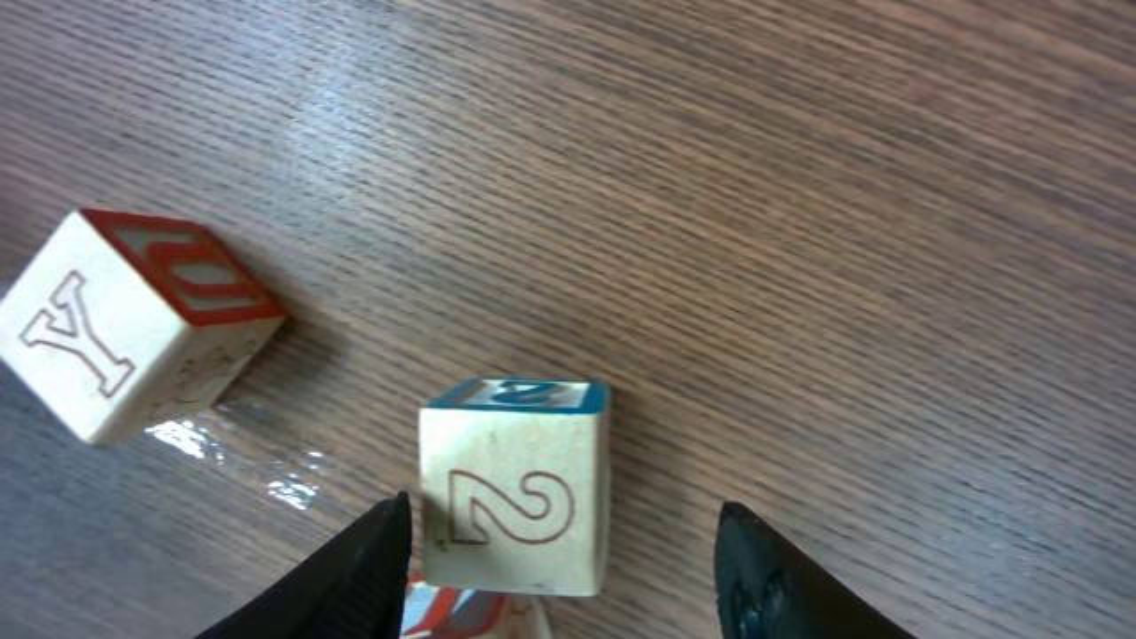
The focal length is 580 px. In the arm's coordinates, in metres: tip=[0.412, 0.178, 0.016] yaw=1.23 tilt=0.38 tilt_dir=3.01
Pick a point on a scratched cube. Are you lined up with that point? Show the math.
Scratched cube: at (139, 318)
Where the gripper would land: (561, 529)
Error right in the image ≈ -0.072 m
Error up in the image ≈ 0.035 m
Image right, in the arm's axes = (cos(yaw), sin(yaw)) = (cos(1.23), sin(1.23)) = (0.334, 0.942)
Image up, in the arm's axes = (-sin(yaw), cos(yaw)) = (-0.942, 0.334)
Move = error right × image right + error up × image up = -0.072 × (0.334, 0.942) + 0.035 × (-0.942, 0.334) = (-0.057, -0.056) m
Goal = tip + move = (0.412, 0.178) + (-0.057, -0.056) = (0.355, 0.122) m
Distance to move = √((-0.057)² + (-0.056)²) = 0.080 m
Lined up (within 0.02 m)? 0.080 ≥ 0.02, so no
